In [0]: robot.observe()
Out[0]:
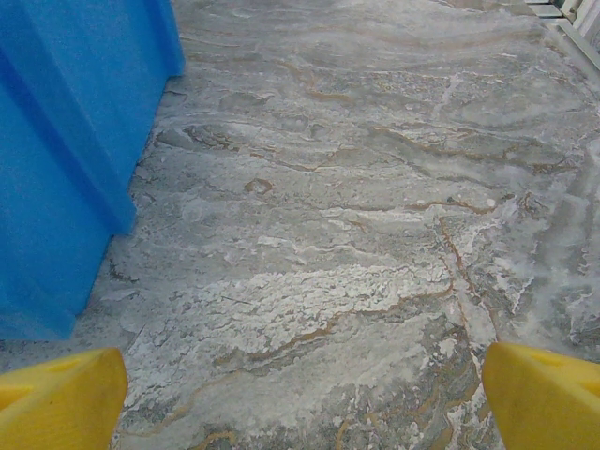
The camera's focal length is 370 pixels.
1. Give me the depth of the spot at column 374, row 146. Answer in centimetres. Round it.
I'd estimate 22 centimetres.
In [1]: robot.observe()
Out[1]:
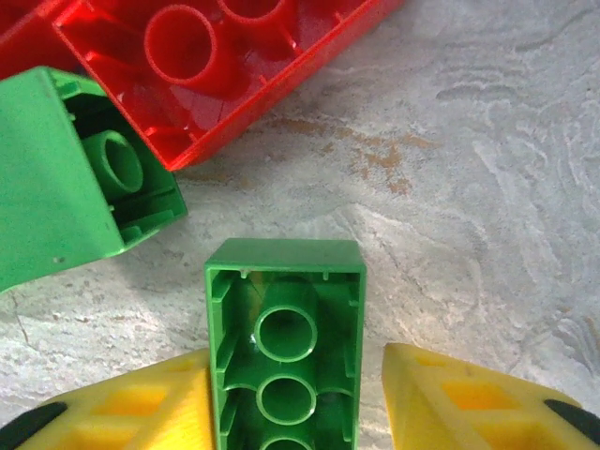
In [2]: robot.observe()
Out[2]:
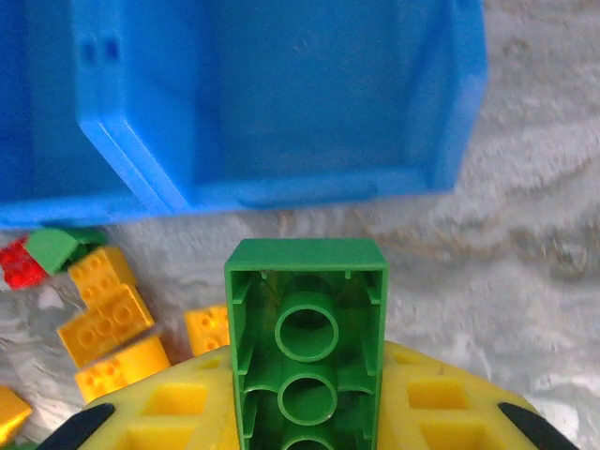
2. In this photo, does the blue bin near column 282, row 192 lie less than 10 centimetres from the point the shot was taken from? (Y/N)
N
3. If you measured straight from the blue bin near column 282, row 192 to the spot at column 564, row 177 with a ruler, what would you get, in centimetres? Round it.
I'd say 18 centimetres.
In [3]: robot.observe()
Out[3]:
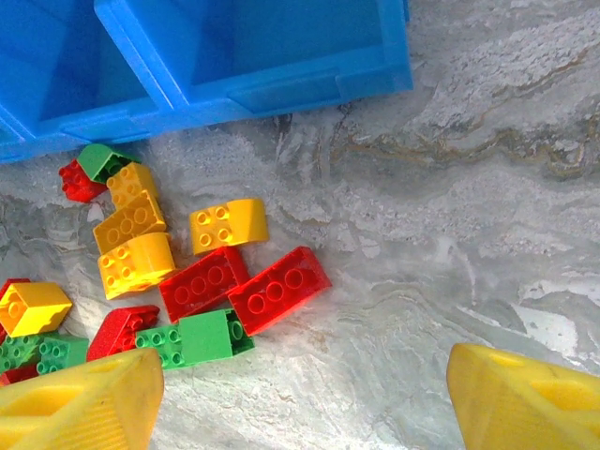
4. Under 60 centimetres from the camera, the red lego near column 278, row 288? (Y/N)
Y
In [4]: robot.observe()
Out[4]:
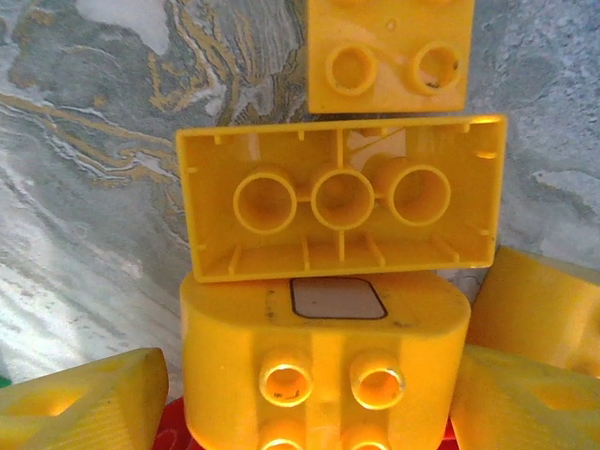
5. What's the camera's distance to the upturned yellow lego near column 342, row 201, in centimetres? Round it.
Roughly 8 centimetres.
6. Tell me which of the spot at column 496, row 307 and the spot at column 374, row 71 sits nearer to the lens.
Looks like the spot at column 374, row 71.
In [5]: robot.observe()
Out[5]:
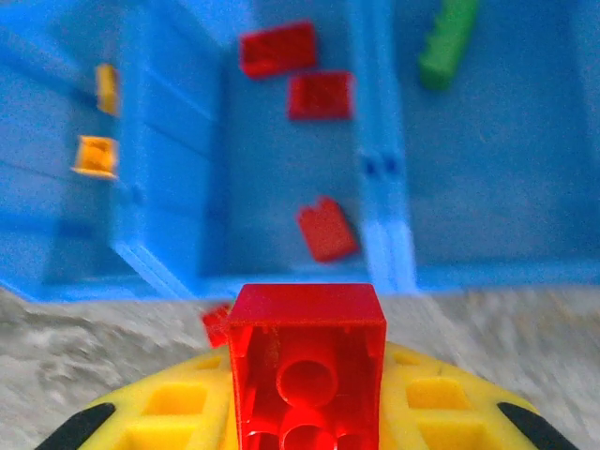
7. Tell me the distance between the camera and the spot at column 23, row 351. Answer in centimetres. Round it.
38 centimetres, roughly.
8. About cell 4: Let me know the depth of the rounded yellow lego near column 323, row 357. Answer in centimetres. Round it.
The rounded yellow lego near column 323, row 357 sits about 7 centimetres away.
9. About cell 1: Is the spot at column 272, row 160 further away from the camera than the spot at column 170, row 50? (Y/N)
Y
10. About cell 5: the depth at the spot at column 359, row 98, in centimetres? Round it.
Close to 19 centimetres.
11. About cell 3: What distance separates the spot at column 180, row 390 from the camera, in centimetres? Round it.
That's 28 centimetres.
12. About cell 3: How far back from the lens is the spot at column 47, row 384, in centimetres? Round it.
7 centimetres.
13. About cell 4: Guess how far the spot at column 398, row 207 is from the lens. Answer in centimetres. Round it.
It's 8 centimetres away.
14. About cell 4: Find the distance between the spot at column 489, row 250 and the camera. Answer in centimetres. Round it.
The depth is 8 centimetres.
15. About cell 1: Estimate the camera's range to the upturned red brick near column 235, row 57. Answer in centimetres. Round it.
Looks like 7 centimetres.
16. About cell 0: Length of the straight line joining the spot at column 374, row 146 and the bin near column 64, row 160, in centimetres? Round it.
They're about 16 centimetres apart.
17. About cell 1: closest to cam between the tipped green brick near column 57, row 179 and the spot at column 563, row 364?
The tipped green brick near column 57, row 179 is closest.
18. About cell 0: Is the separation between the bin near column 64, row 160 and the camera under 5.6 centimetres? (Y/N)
N
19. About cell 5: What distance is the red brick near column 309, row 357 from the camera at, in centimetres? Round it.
The depth is 6 centimetres.
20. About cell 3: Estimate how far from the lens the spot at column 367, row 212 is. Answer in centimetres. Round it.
I'd say 25 centimetres.
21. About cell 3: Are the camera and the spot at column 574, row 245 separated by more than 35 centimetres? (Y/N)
N
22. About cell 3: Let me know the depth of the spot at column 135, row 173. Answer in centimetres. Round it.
Estimated at 30 centimetres.
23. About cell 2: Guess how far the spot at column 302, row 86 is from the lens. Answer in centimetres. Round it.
25 centimetres or so.
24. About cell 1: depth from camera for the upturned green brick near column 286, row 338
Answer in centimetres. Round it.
Looks like 8 centimetres.
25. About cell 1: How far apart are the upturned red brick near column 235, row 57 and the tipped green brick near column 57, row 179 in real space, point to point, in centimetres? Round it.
Roughly 4 centimetres in a straight line.
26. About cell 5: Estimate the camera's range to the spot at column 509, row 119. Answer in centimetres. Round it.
Somewhere near 27 centimetres.
